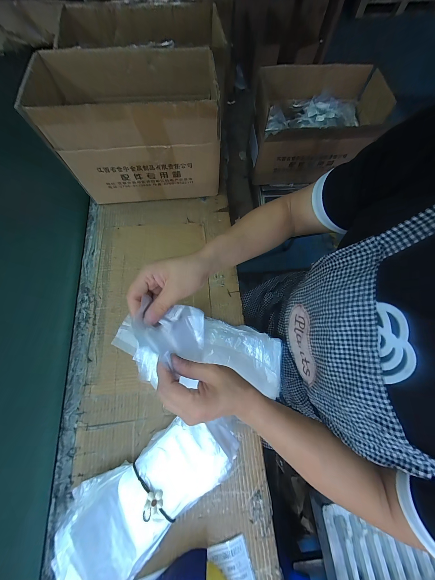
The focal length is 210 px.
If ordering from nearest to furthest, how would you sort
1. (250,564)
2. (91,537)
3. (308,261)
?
1. (91,537)
2. (250,564)
3. (308,261)

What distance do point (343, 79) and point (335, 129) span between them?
8.43 inches

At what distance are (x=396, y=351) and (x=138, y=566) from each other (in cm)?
45.7

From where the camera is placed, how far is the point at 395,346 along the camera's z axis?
19.7 centimetres

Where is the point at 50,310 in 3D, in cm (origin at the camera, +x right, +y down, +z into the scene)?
(-47.4, 5.2, 62.7)

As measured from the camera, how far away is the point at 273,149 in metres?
0.530

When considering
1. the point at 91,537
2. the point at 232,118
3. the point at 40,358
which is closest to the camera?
the point at 91,537

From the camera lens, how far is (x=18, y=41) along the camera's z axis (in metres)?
0.692

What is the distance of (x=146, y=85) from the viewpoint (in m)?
0.425

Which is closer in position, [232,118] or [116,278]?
[116,278]

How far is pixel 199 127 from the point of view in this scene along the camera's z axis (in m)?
0.377

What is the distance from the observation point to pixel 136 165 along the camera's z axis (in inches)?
17.30

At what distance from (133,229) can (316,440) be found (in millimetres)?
534

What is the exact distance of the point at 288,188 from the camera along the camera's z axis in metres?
0.666

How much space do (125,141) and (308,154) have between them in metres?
0.455

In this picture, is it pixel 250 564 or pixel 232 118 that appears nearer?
pixel 250 564

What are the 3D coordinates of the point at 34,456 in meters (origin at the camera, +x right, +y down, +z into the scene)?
(-0.386, 0.347, 0.487)

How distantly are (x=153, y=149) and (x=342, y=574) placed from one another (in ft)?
3.185

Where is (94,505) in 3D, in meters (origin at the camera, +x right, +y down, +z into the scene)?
(-0.177, 0.308, 0.335)

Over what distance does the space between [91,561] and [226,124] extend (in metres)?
1.131

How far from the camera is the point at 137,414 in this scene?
1.360ft

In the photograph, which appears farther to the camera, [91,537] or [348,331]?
[91,537]

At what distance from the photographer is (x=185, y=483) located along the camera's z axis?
359 millimetres
